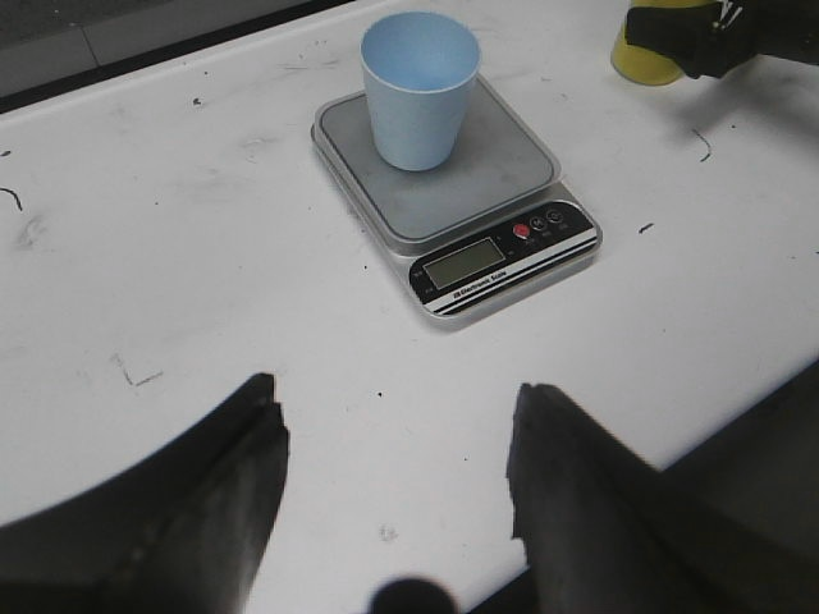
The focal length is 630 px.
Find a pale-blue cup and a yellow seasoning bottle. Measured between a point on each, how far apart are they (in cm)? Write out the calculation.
Pale-blue cup: pixel (419, 56), depth ≈ 42.9 cm
Yellow seasoning bottle: pixel (644, 67), depth ≈ 55.4 cm
Difference in the image plane ≈ 20.2 cm
Depth difference = 55.4 − 42.9 = 12.5 cm
Straight-line distance = √(difference in the image plane² + depth difference²) = √(20.2² + 12.5²) = 23.8 cm
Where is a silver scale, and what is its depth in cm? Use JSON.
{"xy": [479, 230], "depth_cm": 43.9}
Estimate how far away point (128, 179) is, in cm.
47.9
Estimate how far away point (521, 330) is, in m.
0.423
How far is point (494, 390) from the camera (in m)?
0.398
